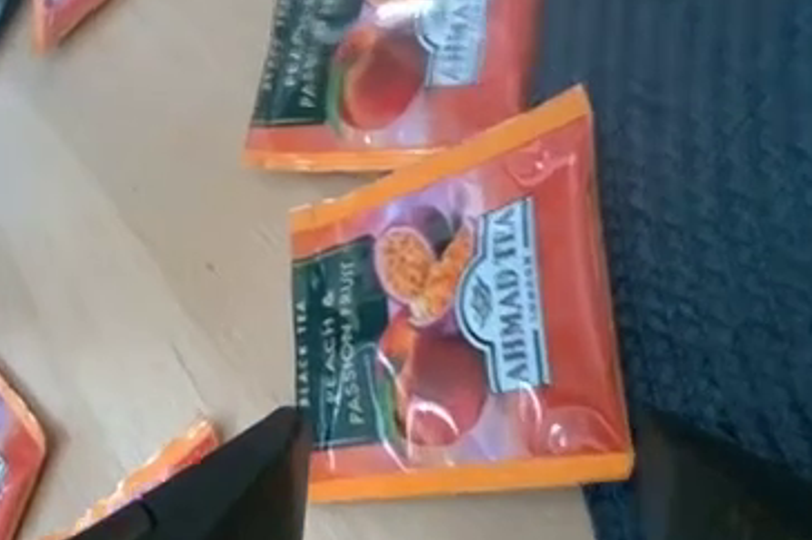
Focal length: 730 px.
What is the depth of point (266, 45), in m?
0.19
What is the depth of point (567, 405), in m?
0.12
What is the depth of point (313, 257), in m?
0.16
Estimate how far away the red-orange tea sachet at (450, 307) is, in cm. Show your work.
Real span ~ 6.4 cm
Edge pixels: (432, 156), (472, 489)
Span in the image = sqrt((472 - 432)**2 + (489 - 156)**2) = 335 px
Depth = focal length * real span / span in the image = 730 * 6.4 / 335 = 13.9 cm
